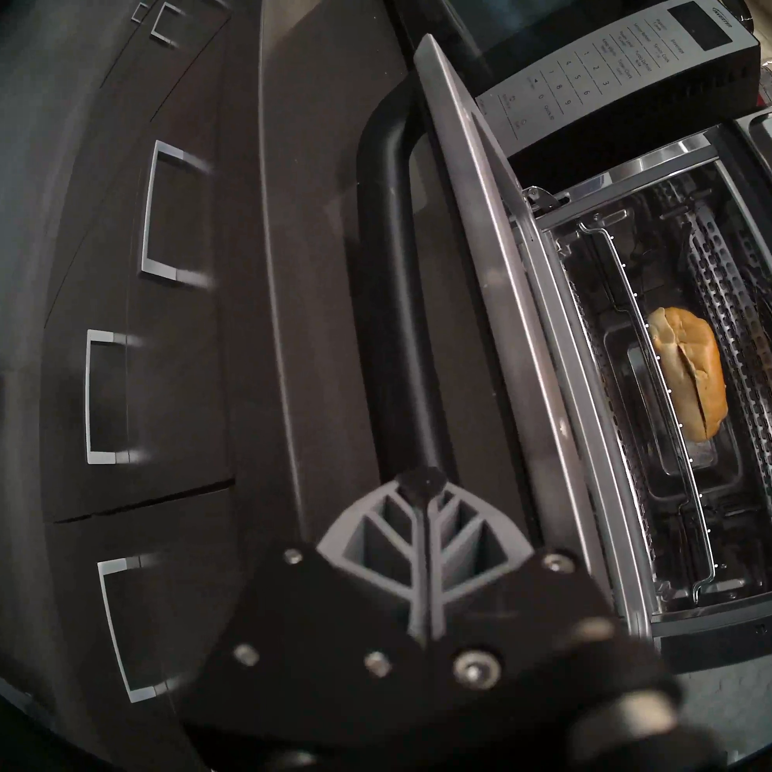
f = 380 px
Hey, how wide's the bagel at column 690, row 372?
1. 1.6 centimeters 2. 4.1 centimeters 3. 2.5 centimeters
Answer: 2.
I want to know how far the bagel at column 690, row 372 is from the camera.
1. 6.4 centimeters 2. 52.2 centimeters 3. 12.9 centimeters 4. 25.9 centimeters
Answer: 4.
